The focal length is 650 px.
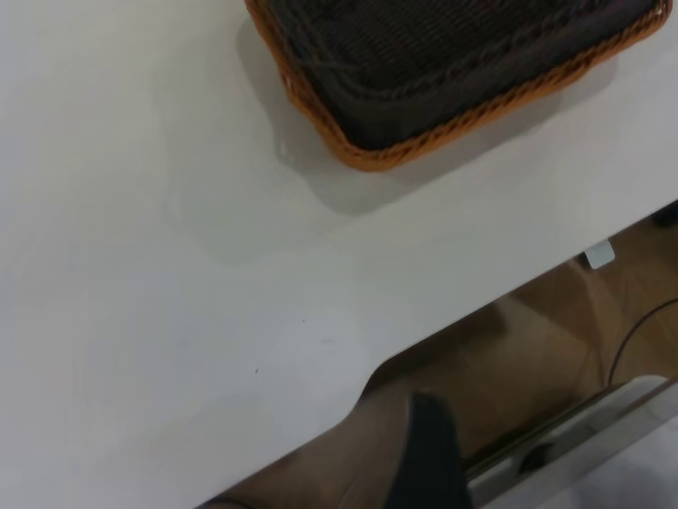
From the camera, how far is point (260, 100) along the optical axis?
0.53 m

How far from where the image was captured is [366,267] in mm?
499

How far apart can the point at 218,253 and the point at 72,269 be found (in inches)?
4.19

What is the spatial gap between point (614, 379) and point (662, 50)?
80.8cm

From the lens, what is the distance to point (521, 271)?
50.6cm

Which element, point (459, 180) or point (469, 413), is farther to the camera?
point (469, 413)

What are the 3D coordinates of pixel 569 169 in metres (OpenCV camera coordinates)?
(0.181, -0.076, 0.529)

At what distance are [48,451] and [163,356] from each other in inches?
3.87

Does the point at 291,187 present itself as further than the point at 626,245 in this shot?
No

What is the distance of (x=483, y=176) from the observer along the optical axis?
52.3 cm

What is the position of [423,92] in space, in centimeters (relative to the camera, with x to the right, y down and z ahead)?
(4.6, -10.1, 38.6)

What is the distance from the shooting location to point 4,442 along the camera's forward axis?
0.45 m

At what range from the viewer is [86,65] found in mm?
521

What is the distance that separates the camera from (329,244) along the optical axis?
0.50m

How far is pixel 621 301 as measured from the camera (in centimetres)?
126.2

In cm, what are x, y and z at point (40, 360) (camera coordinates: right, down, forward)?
(-21.8, 7.0, 46.8)

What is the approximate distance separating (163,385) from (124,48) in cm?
27.1

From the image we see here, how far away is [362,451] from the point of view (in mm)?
1150

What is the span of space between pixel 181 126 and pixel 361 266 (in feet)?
0.59

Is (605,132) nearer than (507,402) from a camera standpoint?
Yes

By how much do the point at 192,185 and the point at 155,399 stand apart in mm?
164
